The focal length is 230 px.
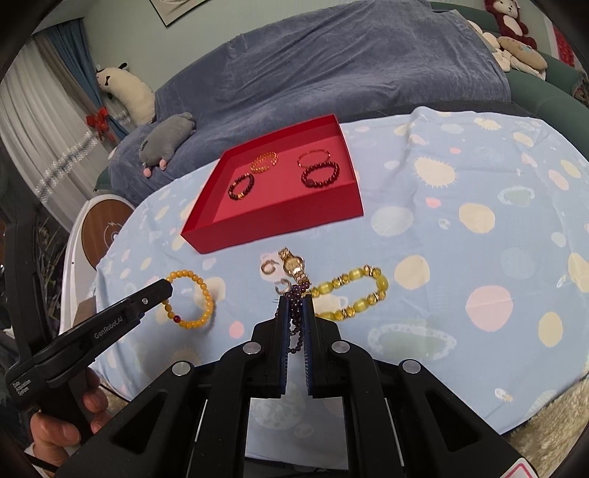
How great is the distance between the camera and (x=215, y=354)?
210 mm

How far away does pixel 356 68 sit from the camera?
2.857 feet

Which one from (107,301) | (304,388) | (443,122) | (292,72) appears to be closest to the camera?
(304,388)

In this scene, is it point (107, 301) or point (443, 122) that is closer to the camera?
point (443, 122)

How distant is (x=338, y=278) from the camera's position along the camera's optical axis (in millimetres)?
212

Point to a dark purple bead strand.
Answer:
(296, 298)

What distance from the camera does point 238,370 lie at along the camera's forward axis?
0.068 meters

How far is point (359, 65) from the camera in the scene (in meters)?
0.862

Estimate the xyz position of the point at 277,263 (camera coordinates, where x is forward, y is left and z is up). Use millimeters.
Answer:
(258, 21, -18)

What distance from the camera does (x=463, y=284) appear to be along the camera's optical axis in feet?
0.524

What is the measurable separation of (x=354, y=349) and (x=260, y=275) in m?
0.190

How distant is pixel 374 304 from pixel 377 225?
92 millimetres

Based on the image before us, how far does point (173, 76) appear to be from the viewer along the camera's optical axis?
1.207 m

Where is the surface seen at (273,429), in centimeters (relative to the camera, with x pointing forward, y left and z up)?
(14.4, 1.9, -15.0)

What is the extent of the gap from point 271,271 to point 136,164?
51.32 inches

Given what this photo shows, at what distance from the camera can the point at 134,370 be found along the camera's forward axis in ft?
0.748

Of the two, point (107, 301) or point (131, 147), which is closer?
point (107, 301)

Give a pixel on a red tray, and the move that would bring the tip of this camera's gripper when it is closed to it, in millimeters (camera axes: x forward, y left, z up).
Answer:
(279, 224), offset (140, 20, 64)

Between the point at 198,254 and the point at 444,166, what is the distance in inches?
15.05
